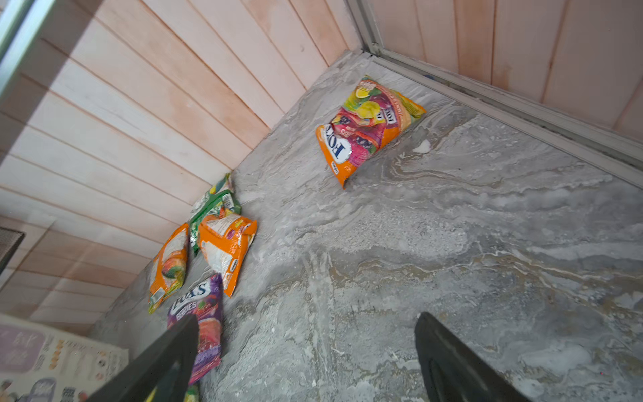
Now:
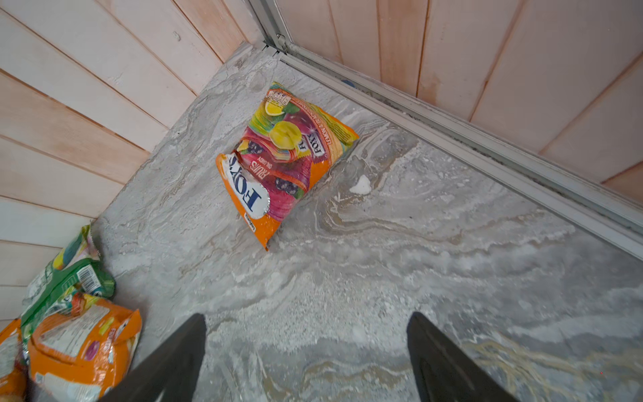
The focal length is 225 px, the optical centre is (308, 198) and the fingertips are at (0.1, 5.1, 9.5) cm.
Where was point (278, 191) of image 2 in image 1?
[358, 145]
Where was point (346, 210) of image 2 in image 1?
[407, 164]
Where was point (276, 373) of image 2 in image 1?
[339, 265]
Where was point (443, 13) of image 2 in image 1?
[507, 13]
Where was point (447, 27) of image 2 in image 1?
[510, 23]
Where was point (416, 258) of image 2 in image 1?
[458, 197]
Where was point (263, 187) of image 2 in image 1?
[347, 142]
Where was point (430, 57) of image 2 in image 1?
[500, 48]
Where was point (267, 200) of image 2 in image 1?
[349, 151]
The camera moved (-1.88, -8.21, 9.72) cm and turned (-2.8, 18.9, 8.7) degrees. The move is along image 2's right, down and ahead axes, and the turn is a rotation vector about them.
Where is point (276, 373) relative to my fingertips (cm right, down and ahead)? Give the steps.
Match in image 1: (339, 265)
Lens distortion: small
With the camera's turn undone = (339, 265) rotated by (2.8, -18.9, -8.7) degrees = (273, 254)
Parallax in y = 254 − 373 = -119 px
Pixels from centre = 254 − 198 = 56 px
Depth = (focal length × move down − pixels from centre × move ahead) / parallax = (225 × (-8.21) − 56 × 9.72) / (-119) = (-1847.25 − 544.32) / (-119) = -2391.57 / (-119) = 20.1 cm
Right of the camera ≈ -2.8 cm
Down from the camera ≈ 14.6 cm
From the fingertips = (right, down, depth) − fingertips = (-2.8, 14.6, 20.1) − (0.1, 5.1, 9.5) = (-2.9, 9.5, 10.6) cm
Between the fingers? no
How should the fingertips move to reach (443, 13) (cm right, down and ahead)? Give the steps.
Match in image 1: (507, 13)
Lens distortion: small
With the camera's turn undone = (507, 13) rotated by (2.8, -18.9, -8.7) degrees = (382, 10)
Parallax in x = 382 − 443 = -61 px
Pixels from centre = 382 − 308 = 74 px
Depth = (focal length × move right − pixels from centre × move ahead) / parallax = (225 × (-1.88) − 74 × 9.72) / (-61) = (-423 − 719.28) / (-61) = -1142.28 / (-61) = 18.7 cm
Right of the camera ≈ 11.3 cm
Down from the camera ≈ -14.4 cm
From the fingertips = (right, down, depth) − fingertips = (11.3, -14.4, 18.7) − (0.1, 5.1, 9.5) = (11.2, -19.5, 9.2) cm
Between the fingers? no
